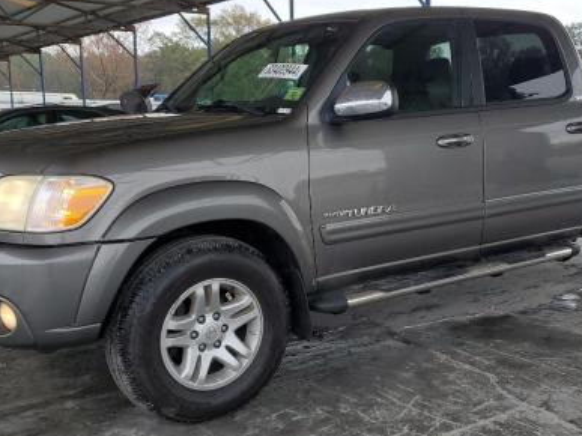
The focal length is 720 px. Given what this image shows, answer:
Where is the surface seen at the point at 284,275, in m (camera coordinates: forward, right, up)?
(3.45, -0.03, -0.28)

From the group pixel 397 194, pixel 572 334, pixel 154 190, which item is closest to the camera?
pixel 154 190

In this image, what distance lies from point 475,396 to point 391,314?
140 cm

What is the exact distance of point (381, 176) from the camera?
3509mm

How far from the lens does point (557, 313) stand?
4671 mm

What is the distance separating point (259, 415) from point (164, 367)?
0.53 m

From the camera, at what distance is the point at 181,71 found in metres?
52.4

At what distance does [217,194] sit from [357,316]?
199cm

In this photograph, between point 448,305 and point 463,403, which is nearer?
point 463,403

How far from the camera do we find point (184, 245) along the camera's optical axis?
3092 mm

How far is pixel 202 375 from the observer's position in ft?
10.4

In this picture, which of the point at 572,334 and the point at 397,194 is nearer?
the point at 397,194

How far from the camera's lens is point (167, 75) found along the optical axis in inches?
2151

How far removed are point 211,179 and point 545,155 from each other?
2082 mm

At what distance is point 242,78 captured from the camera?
13.1 ft

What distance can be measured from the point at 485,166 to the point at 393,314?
1350 millimetres

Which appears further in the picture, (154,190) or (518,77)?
(518,77)

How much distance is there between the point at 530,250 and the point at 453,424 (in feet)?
5.16

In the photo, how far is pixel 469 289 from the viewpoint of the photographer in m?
5.32

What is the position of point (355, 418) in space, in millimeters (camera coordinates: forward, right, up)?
(3205, 292, -902)

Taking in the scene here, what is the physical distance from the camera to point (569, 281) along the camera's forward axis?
547 centimetres

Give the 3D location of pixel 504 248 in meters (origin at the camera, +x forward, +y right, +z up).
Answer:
(4.10, 1.24, -0.18)

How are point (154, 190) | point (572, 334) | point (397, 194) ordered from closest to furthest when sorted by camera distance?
point (154, 190) → point (397, 194) → point (572, 334)
